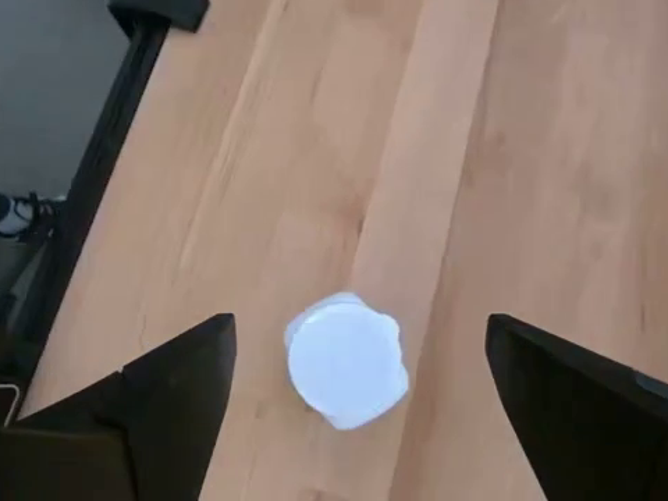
What's the distance to the white-capped Melatonin bottle located at 348,365 from the camera position in millimeters?
153 mm

What's the depth to the spot at pixel 596,363 in millimeters?
78 mm

From the camera, how far is the spot at pixel 519,199 in millimeters?
252 mm

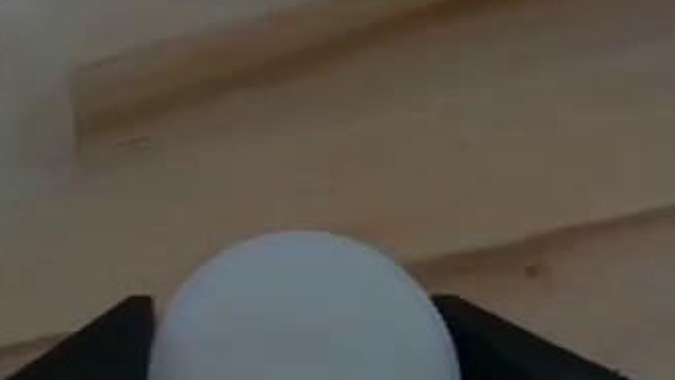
What's the distance to the spot at pixel 116,157 from the camera position in millimeters?
211 mm

What's the depth to the spot at pixel 226,360 in millimeters?
91 mm

From the camera, how far is the spot at pixel 165,1 in millimeters?
231 mm

